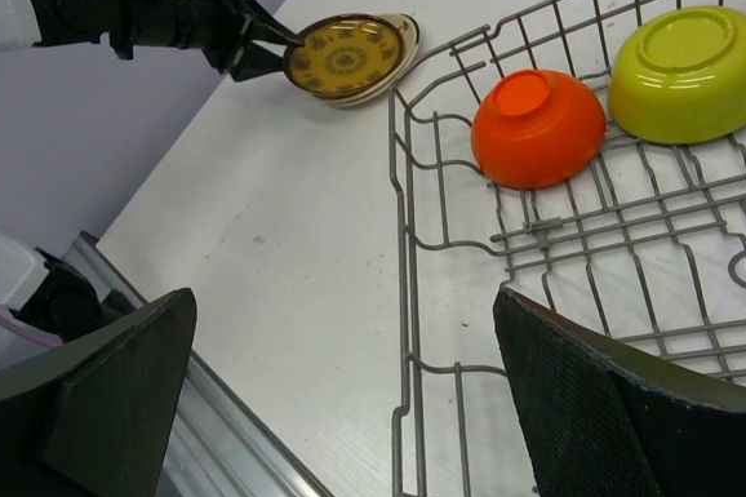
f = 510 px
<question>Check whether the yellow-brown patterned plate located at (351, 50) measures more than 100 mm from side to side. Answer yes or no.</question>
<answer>yes</answer>
